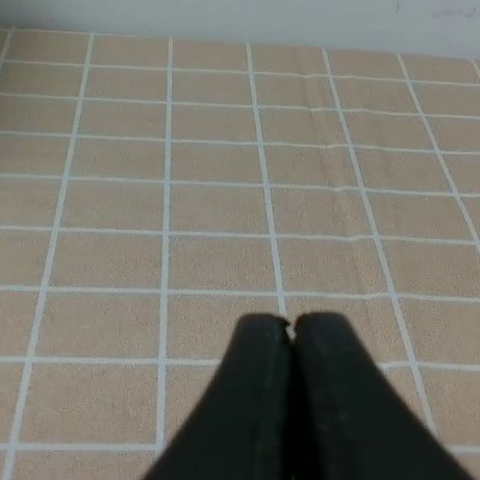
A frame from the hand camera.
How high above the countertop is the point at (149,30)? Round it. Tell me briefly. The point at (149,30) is 0 cm above the countertop.
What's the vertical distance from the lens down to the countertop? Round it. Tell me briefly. The lens's height over the countertop is 25 cm.
